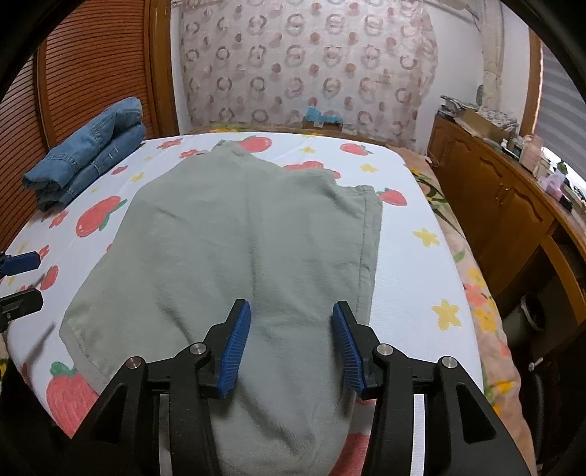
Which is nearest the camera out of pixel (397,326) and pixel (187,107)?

Pixel (397,326)

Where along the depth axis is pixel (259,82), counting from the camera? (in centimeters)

162 centimeters

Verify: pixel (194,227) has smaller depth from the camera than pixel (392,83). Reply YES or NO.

YES

